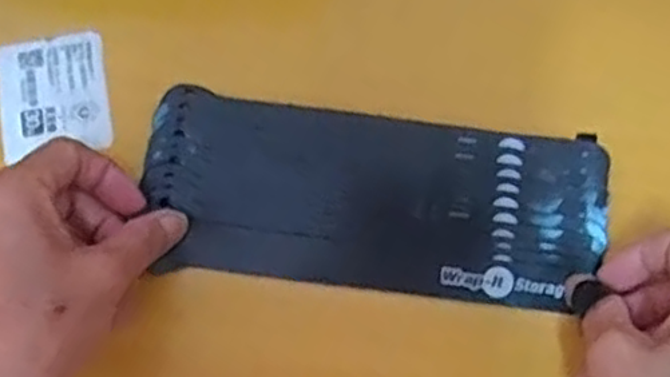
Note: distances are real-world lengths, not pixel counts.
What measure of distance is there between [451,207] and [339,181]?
0.168ft

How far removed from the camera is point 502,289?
36.1cm

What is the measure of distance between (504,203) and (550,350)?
66 millimetres

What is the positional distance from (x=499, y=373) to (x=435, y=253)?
5.8 centimetres

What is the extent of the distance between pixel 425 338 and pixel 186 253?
110 mm

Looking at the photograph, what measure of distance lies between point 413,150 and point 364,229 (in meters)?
0.042

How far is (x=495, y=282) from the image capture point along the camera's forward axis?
1.183 ft

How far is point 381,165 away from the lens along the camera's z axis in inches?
14.97

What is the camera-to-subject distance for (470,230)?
1.208 ft

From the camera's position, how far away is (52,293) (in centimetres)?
30.4

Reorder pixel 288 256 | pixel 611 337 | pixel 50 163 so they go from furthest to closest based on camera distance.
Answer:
pixel 288 256 > pixel 50 163 > pixel 611 337

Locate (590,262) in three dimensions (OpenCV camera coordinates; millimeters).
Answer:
(109, 32, 361)

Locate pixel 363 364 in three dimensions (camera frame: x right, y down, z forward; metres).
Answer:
(0.012, 0.075, 0.364)

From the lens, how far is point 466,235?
0.368 m

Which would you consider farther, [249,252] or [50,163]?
[249,252]

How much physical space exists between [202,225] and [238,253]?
0.065 ft

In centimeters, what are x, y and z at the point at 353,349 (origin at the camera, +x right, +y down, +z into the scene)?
(0.8, 6.9, 36.5)

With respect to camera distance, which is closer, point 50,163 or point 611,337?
point 611,337

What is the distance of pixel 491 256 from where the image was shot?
1.189 feet

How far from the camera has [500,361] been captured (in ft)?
1.189

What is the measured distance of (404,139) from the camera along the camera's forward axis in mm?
382

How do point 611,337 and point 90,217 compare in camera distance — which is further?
point 90,217

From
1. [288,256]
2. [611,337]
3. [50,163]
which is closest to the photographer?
[611,337]
